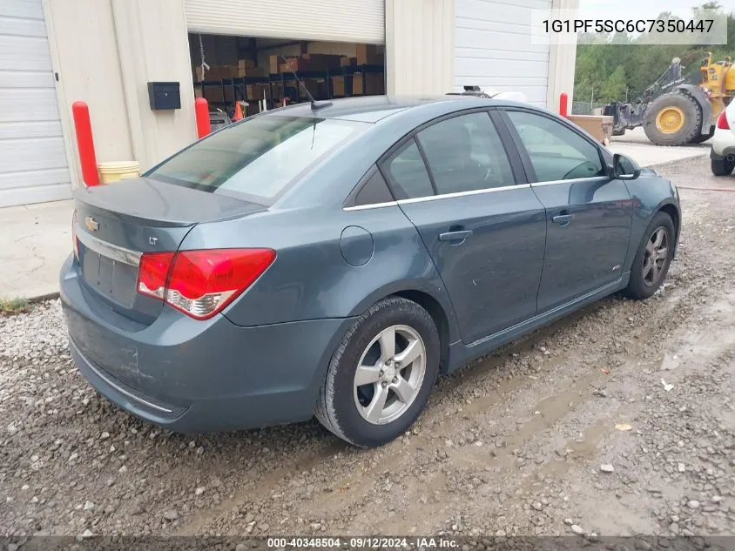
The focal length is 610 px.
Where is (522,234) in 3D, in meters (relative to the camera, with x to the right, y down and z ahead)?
(0.85, -0.22, 3.33)

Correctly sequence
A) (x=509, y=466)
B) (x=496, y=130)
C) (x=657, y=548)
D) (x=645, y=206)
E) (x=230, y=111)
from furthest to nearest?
(x=230, y=111)
(x=645, y=206)
(x=496, y=130)
(x=509, y=466)
(x=657, y=548)

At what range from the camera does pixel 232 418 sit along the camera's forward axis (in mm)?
2459

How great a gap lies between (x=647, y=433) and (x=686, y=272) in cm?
296

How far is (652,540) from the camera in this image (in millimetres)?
2329

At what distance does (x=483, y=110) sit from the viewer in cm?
344

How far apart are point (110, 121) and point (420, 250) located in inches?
260

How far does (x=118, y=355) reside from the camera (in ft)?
8.24

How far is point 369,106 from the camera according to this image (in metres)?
3.35

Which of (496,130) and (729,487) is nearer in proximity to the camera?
(729,487)

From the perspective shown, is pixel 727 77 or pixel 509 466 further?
pixel 727 77

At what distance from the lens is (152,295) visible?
242cm

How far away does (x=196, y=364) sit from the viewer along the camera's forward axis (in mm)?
2310

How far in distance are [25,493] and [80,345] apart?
672mm

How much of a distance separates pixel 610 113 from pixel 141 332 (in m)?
19.5

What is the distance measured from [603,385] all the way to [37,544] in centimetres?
292

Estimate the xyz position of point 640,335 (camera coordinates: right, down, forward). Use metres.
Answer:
(1.87, 0.41, 4.16)

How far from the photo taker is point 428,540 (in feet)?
7.73

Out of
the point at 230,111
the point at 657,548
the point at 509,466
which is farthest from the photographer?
the point at 230,111

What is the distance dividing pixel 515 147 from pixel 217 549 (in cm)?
257

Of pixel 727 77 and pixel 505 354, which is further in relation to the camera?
pixel 727 77

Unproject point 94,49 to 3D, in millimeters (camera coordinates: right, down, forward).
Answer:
(-3476, -2882, 7720)

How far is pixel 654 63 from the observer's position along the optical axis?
45.0 metres
